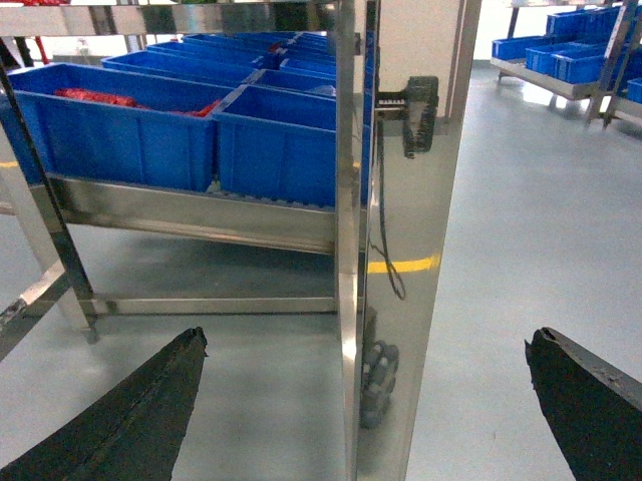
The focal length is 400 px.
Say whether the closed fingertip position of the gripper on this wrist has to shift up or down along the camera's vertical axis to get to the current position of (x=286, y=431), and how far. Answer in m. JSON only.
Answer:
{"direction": "down", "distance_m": 0.301}

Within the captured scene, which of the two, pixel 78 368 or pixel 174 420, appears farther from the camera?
pixel 78 368

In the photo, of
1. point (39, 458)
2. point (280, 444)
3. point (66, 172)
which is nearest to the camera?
point (39, 458)

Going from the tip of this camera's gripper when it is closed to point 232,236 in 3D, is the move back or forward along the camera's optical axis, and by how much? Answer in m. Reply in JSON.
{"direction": "forward", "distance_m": 0.784}

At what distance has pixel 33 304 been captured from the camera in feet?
2.316

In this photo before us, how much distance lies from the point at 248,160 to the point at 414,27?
0.738 m

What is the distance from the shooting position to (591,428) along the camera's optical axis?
0.078 m

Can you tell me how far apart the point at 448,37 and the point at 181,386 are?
145 millimetres

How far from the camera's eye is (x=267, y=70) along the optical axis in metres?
1.377

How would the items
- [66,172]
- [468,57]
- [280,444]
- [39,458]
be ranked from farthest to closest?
1. [66,172]
2. [280,444]
3. [468,57]
4. [39,458]

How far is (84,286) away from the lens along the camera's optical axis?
2.781 ft

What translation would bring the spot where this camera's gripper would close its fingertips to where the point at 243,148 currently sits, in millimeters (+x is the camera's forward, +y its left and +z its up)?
(729, 184, 233)

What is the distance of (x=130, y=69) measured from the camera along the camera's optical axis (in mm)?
1204

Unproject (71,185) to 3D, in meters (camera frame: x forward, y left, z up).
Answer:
(0.817, 0.525, 0.132)

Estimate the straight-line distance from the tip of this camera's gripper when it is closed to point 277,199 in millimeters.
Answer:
817

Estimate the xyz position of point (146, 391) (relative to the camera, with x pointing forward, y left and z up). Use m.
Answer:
(0.078, 0.035, -0.028)

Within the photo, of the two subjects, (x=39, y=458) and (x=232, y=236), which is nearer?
(x=39, y=458)

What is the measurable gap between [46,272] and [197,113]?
499mm

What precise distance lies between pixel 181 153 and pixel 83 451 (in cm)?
84.5

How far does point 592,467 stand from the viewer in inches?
3.09

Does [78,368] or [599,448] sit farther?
[78,368]

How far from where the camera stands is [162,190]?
0.827m

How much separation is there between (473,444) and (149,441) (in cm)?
73.6

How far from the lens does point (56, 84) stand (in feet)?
3.247

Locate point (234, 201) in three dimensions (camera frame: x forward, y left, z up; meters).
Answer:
(0.836, 0.195, 0.100)

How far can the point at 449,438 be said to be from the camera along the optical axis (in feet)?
2.296
